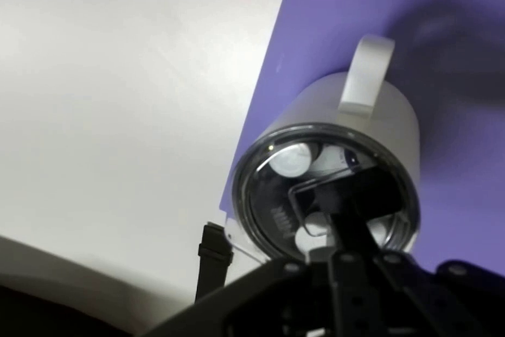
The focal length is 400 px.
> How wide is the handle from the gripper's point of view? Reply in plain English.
The handle has a width of 14 mm.
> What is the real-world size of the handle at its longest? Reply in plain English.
Based on the photo, the length of the handle is estimated at 34 mm.
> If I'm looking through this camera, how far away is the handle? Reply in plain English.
By my estimate, the handle is 163 mm from the camera.
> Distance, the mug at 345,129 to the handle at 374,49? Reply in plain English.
Taking depth into account, the mug at 345,129 and the handle at 374,49 are 36 mm apart.
